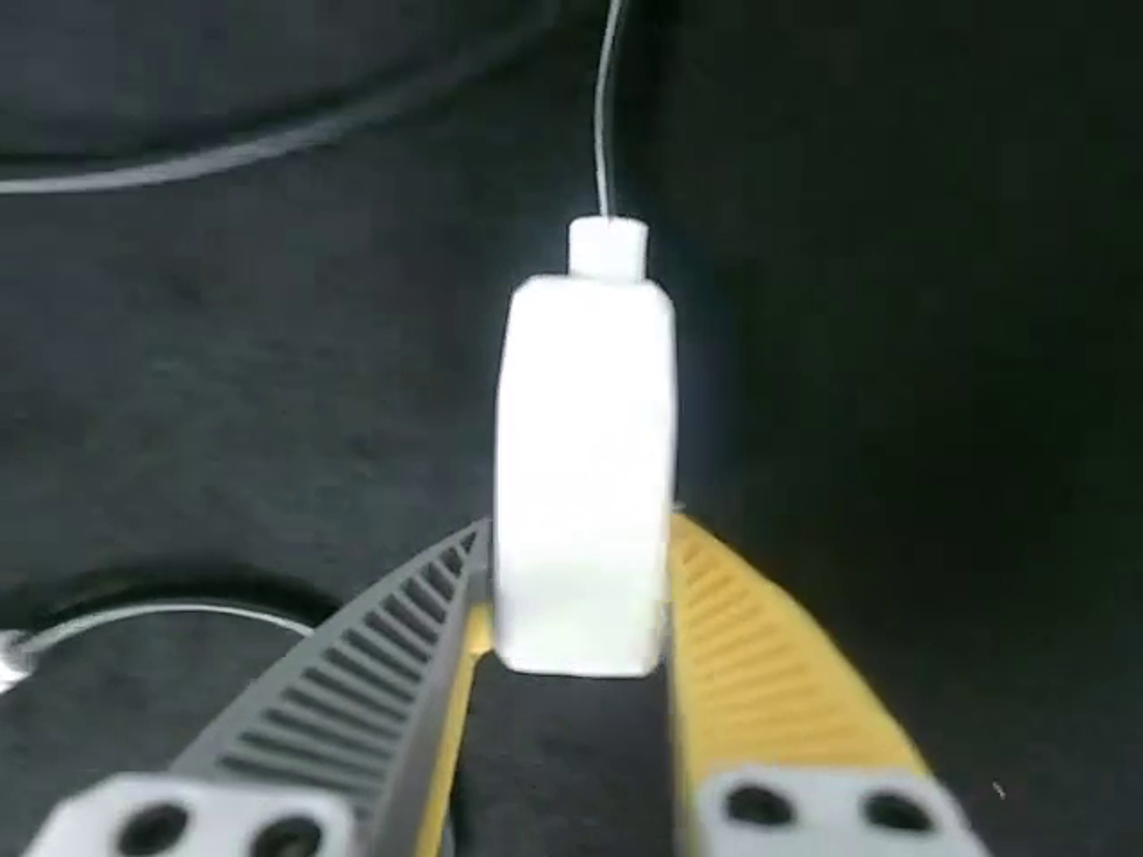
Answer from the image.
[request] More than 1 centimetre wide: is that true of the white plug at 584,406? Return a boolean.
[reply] True
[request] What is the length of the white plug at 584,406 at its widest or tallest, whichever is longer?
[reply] Around 6.3 centimetres, longest side.
